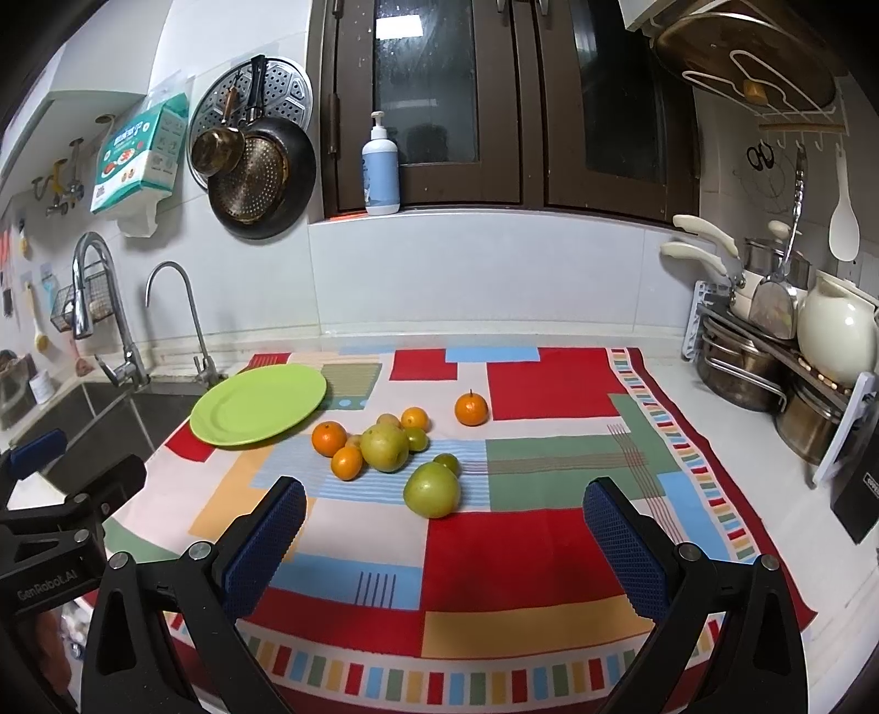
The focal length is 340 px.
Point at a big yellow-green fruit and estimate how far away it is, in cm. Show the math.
Location: (432, 492)
Opposite edges: (409, 478), (457, 504)
Size in the image = sqrt((457 - 409)^2 + (504 - 478)^2) = 55 px
True size: about 4.6 cm
Distance from the camera = focal length * true size / size in the image = 340 * 4.6 / 55 = 28.4 cm
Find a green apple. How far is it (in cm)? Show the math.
Location: (383, 445)
Opposite edges: (360, 447), (409, 447)
Size in the image = 409 - 360 = 49 px
True size: about 4.9 cm
Distance from the camera = focal length * true size / size in the image = 340 * 4.9 / 49 = 34.0 cm
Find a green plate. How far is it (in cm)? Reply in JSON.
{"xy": [261, 402], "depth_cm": 45.5}
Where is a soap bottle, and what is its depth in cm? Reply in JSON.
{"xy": [379, 152], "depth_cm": 45.1}
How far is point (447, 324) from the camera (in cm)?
58.4
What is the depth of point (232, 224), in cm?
47.1
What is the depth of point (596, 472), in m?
0.33
